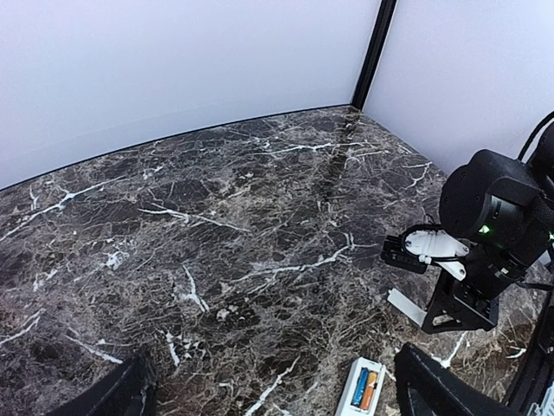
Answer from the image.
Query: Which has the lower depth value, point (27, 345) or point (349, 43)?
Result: point (27, 345)
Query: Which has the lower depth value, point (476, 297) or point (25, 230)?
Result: point (476, 297)
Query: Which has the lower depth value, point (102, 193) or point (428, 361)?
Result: point (428, 361)
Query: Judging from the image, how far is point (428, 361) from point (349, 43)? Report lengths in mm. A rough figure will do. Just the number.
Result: 819
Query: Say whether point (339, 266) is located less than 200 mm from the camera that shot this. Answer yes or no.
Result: No.
